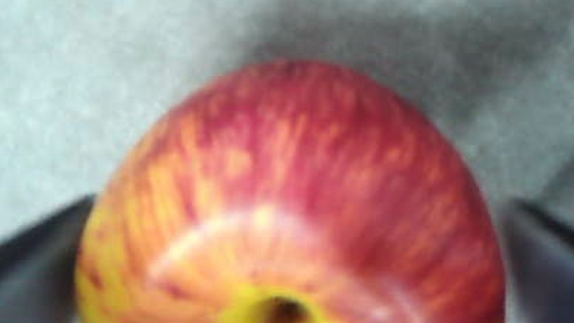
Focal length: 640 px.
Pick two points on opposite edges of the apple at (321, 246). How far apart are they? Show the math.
Physical size ~ 6.5 cm
Endpoints: (81, 246), (500, 246)
Apparent size = 500 - 81 = 419 px
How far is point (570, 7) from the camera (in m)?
0.142
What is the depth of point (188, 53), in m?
0.153
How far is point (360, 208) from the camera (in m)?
0.090
